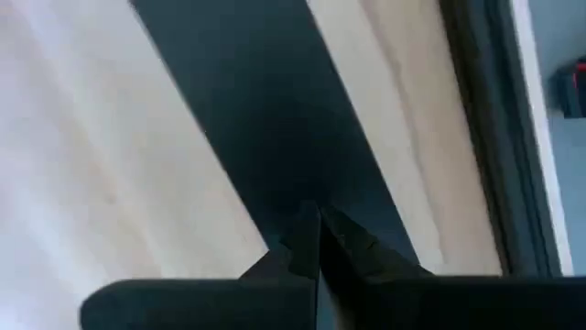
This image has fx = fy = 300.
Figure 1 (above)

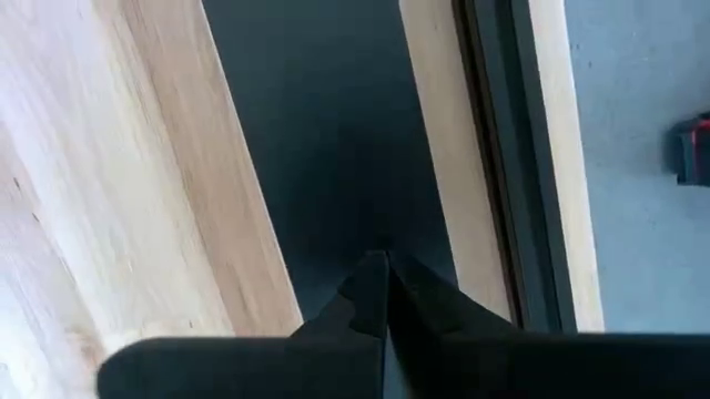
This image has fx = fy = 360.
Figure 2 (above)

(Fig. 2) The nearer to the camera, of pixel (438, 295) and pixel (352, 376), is pixel (352, 376).
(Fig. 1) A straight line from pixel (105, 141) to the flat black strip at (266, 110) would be 0.087 m long.
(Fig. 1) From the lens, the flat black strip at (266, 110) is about 0.111 m away.
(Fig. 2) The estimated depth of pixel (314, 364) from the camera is 0.035 m.
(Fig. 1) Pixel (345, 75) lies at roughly 0.144 m from the camera.
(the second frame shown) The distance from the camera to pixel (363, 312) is 0.065 m.
